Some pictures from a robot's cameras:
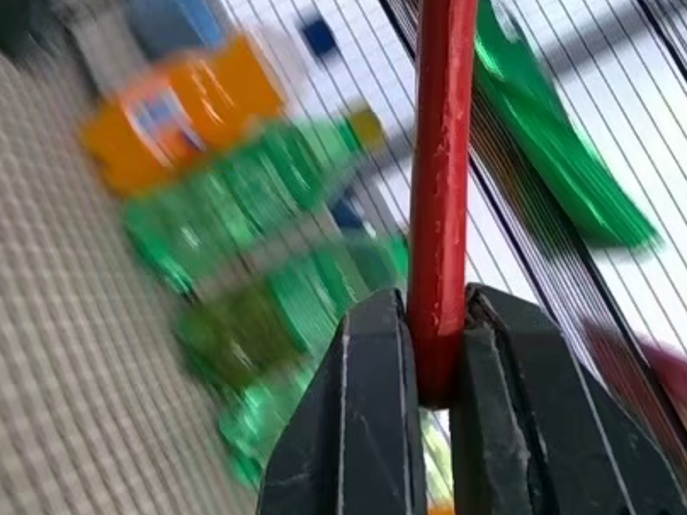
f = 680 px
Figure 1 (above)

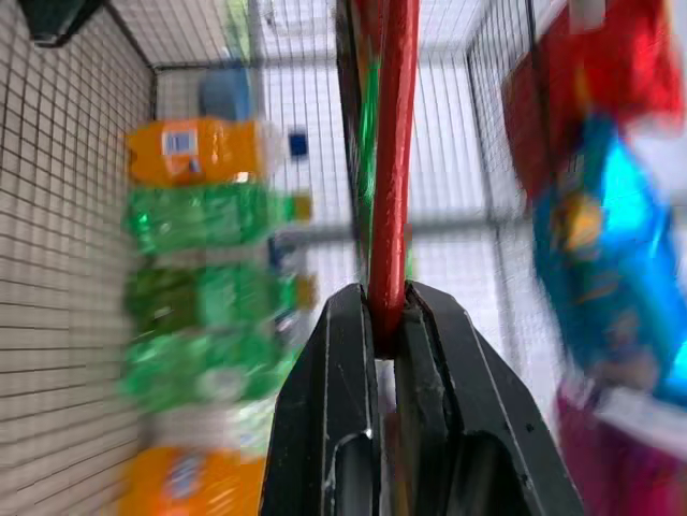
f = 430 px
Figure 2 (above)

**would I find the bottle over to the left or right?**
left

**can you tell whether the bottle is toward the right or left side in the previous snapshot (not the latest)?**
left

